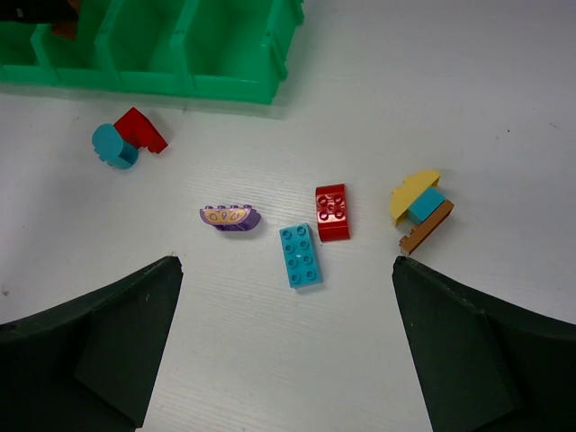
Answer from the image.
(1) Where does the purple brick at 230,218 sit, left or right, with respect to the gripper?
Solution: left
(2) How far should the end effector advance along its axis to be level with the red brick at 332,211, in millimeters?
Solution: 165 millimeters
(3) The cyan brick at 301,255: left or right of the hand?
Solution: right
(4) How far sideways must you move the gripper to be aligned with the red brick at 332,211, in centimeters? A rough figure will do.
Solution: 5 centimeters right
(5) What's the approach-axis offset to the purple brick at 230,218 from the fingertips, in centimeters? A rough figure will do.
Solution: 17 centimeters
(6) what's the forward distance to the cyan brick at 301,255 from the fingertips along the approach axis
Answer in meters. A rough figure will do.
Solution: 0.13 meters
